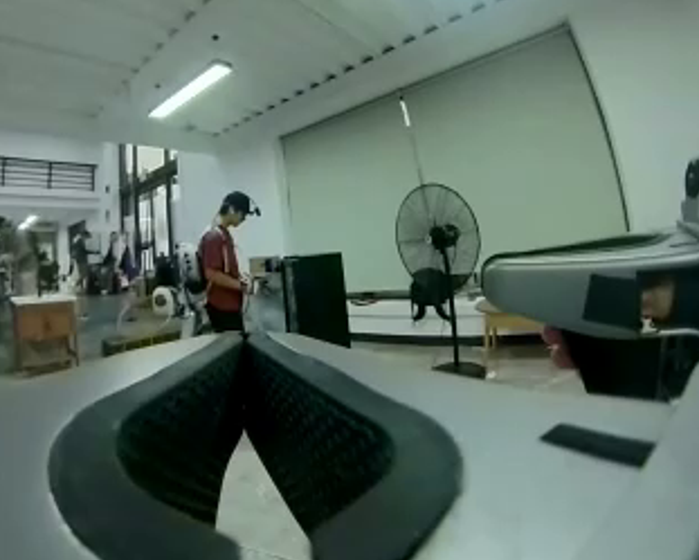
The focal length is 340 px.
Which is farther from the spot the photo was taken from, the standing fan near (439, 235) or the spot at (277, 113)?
spot at (277, 113)
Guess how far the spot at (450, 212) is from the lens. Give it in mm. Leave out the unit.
2511
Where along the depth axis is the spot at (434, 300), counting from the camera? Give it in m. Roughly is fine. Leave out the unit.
3.30
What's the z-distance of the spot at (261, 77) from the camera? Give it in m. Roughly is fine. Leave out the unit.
2.88
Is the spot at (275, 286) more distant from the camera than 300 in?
No
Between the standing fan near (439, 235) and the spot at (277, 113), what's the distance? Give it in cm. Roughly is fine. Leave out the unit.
255
